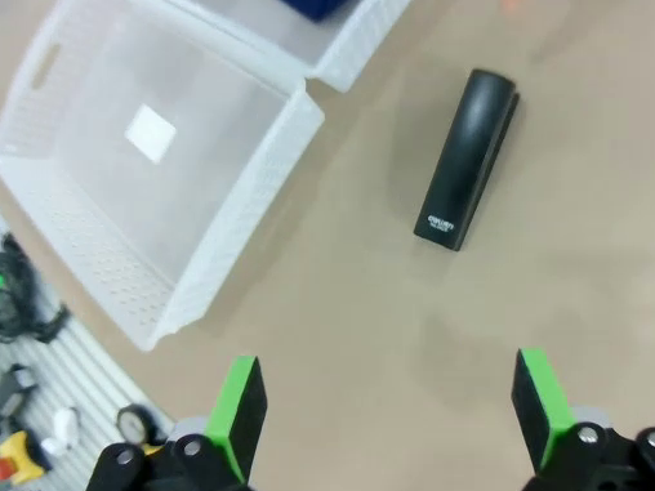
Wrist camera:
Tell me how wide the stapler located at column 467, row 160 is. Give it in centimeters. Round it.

I'd estimate 3 cm.

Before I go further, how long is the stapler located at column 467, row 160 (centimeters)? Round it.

I'd say 11 cm.

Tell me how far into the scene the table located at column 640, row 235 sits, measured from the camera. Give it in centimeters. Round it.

Its depth is about 29 cm.

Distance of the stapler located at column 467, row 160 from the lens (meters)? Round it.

Its depth is about 0.27 m.

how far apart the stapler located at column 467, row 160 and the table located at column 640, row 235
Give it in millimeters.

They're about 138 mm apart.

